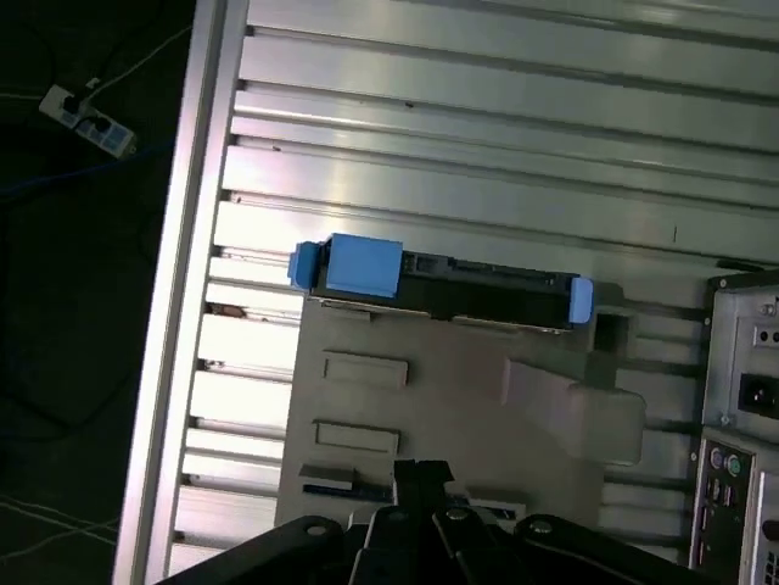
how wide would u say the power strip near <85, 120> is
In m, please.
about 0.072 metres
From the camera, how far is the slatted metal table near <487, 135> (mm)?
about 341 millimetres
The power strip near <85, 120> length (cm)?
about 24.2 centimetres
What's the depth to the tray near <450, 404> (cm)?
about 32.4 centimetres
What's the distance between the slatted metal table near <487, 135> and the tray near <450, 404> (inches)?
about 7.4 inches
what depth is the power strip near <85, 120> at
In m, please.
about 1.129 metres
